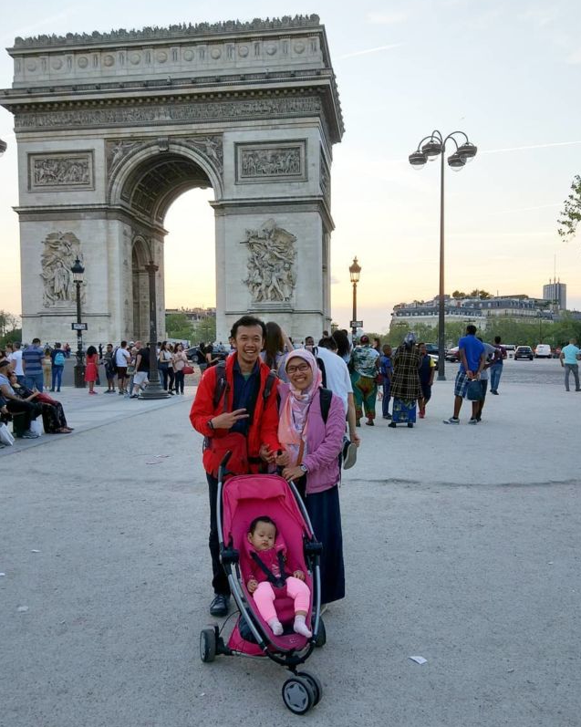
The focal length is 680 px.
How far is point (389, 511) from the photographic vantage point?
6398mm

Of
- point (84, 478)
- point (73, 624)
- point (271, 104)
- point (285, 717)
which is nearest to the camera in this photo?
point (285, 717)

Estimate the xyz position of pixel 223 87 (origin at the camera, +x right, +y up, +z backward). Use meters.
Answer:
(-2.84, 11.59, -28.95)

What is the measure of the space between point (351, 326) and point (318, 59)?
38.7 feet

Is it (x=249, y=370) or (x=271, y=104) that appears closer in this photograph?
(x=249, y=370)

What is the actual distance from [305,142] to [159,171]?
304 inches

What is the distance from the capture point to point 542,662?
339 centimetres

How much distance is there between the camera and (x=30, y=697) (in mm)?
3076

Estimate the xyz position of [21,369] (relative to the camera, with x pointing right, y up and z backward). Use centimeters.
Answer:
(-714, -17, -1799)

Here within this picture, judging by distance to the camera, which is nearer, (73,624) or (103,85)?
(73,624)

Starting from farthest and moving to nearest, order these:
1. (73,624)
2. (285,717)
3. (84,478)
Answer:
1. (84,478)
2. (73,624)
3. (285,717)

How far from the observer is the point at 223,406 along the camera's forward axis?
3890mm

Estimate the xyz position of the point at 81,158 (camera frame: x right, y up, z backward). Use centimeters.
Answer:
(-913, 896, -2996)

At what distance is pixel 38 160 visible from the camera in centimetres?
3006

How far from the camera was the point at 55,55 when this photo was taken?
30.4 m

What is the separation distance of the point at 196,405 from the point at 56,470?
5.31 meters

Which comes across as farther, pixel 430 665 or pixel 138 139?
pixel 138 139

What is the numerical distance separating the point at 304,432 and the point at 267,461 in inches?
10.7

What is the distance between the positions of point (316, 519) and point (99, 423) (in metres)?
10.2

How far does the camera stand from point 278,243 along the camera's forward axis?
94.7 feet

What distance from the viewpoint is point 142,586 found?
4497 mm

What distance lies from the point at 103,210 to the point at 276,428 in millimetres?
27635

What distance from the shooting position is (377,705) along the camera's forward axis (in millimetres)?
2999
